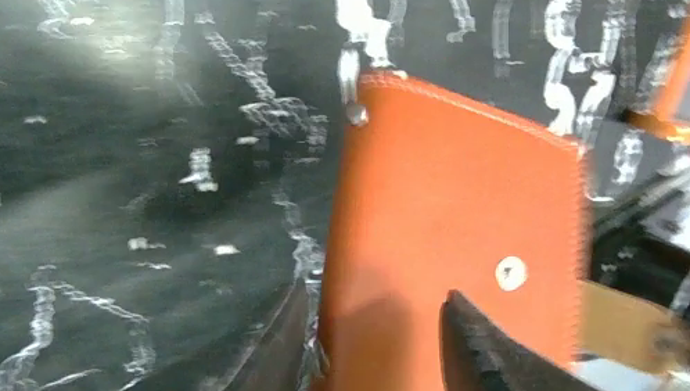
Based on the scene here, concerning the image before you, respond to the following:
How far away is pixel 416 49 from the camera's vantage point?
9.89 inches

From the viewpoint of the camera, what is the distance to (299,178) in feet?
0.781

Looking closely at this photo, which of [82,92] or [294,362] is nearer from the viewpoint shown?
[294,362]

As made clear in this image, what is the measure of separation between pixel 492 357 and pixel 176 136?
138 mm

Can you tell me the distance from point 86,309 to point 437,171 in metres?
0.125

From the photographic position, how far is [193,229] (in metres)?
0.215

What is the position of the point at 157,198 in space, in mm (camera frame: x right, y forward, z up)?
(-62, 202, -1)

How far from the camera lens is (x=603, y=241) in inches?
17.86

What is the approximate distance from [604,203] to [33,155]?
38.4 cm

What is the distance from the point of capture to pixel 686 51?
366 mm

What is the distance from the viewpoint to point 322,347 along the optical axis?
0.145 metres

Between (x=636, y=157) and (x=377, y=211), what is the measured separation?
0.356 metres

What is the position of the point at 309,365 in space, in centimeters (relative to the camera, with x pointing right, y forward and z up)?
(-0.8, 14.3, -4.1)

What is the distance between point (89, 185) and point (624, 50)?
31.9 cm

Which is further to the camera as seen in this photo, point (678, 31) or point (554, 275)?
point (678, 31)

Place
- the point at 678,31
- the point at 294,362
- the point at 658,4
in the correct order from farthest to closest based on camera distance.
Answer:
1. the point at 678,31
2. the point at 658,4
3. the point at 294,362

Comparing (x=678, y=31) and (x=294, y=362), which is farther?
(x=678, y=31)

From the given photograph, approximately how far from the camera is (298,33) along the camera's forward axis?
21.2 cm

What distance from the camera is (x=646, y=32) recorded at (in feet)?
1.229

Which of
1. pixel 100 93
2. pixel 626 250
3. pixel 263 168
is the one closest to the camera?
pixel 100 93

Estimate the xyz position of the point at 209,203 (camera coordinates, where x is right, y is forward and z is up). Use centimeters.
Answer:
(-4.7, 21.5, -0.3)

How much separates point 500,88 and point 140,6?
184 millimetres

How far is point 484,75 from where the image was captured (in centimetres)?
28.6
